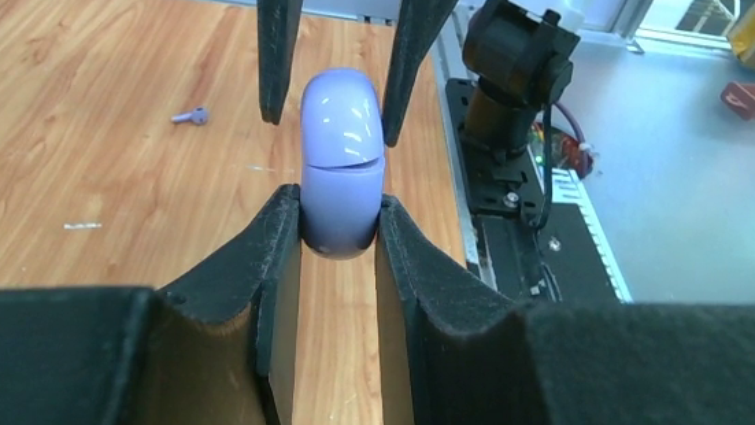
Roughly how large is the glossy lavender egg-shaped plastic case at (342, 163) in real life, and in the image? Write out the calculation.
Physical size: about 4.7 cm
Edges: (342, 69), (342, 258)
Size in the image = 258 - 69 = 189 px
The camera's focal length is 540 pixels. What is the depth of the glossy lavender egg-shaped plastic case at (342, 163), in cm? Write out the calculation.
Distance from the camera = focal length * physical size / size in the image = 540 * 4.7 / 189 = 13.4 cm
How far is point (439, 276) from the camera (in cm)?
8.7
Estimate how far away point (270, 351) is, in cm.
8.5
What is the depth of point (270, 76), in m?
0.142
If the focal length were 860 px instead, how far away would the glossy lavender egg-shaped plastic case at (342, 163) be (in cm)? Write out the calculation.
Distance from the camera = focal length * physical size / size in the image = 860 * 4.7 / 189 = 21.4 cm
